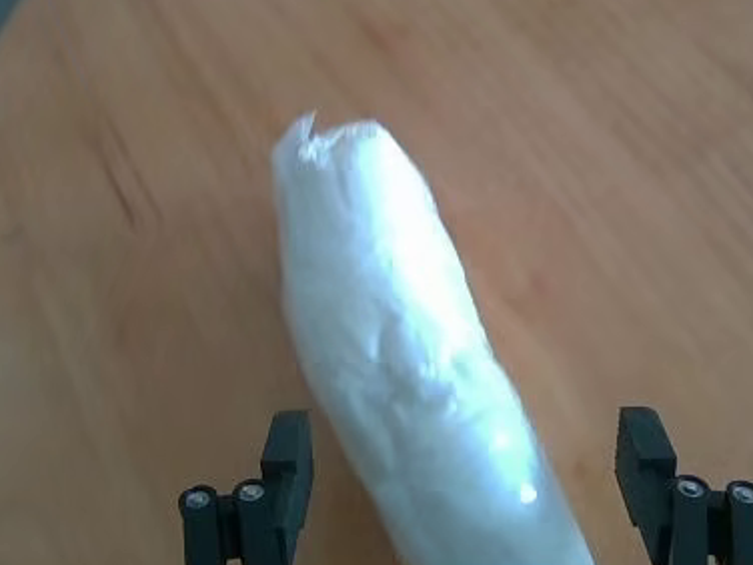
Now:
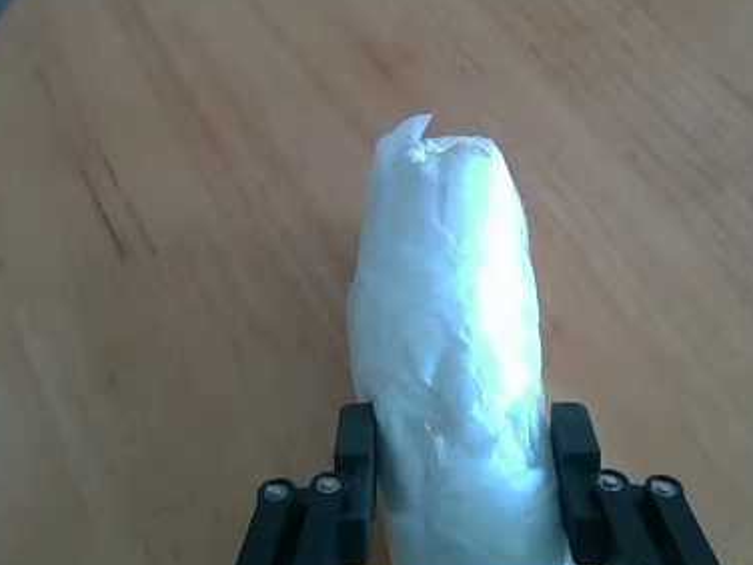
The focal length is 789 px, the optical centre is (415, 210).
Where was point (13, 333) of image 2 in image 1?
[30, 294]
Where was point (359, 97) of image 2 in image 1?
[356, 70]
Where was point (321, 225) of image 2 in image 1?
hidden
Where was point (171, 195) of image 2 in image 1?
[177, 165]
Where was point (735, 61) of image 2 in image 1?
[722, 31]
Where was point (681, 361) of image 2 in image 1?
[658, 319]
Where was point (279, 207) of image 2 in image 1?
hidden
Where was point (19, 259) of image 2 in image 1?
[36, 225]
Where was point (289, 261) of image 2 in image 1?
hidden
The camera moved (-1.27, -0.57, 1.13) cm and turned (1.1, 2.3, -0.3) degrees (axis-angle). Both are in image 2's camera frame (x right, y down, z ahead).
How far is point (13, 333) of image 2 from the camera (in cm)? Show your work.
Match in image 1: (30, 294)
Lens distortion: small
With the camera's turn undone = (30, 294) rotated by (-1.1, -2.3, 0.3) degrees = (-11, 309)
Parallax in x = -11 − 13 = -24 px
Pixels from centre = -11 − 415 = -426 px
Depth = (focal length × move right − pixels from centre × move ahead) ÷ parallax = (789 × (-1.27) − (-426) × 1.13) ÷ (-24) = (-1002.03 − (-481.38)) ÷ (-24) = -520.65 ÷ (-24) = 21.7 cm
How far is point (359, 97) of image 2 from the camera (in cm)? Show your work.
Match in image 1: (356, 70)
Lens distortion: small
With the camera's turn undone = (356, 70) rotated by (-1.1, -2.3, 0.3) degrees = (325, 85)
Parallax in x = 325 − 359 = -34 px
Pixels from centre = 325 − 415 = -90 px
Depth = (focal length × move right − pixels from centre × move ahead) ÷ parallax = (789 × (-1.27) − (-90) × 1.13) ÷ (-34) = (-1002.03 − (-101.7)) ÷ (-34) = -900.33 ÷ (-34) = 26.5 cm
